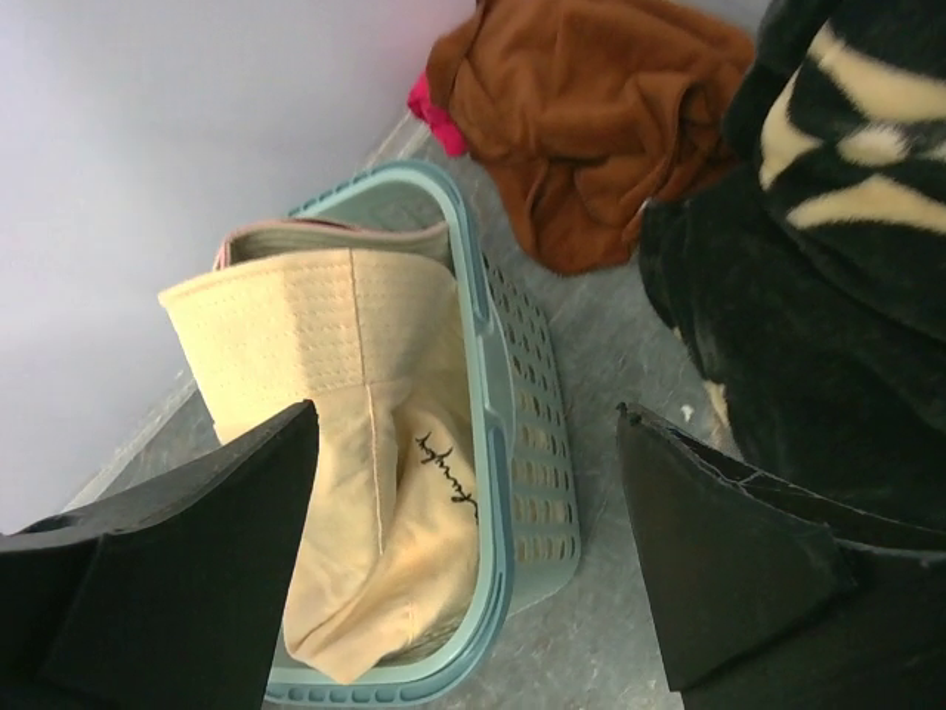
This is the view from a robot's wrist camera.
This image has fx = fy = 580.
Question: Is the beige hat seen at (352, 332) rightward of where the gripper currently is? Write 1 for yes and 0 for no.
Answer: 0

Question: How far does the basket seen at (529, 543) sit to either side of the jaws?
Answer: Around 33 mm right.

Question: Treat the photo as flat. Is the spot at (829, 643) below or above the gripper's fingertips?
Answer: In the photo, the spot at (829, 643) is below the gripper's fingertips.

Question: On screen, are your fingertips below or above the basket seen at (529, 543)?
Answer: The fingertips appear above the basket seen at (529, 543) in the image.

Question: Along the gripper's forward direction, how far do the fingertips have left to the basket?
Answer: Close to 36 mm.

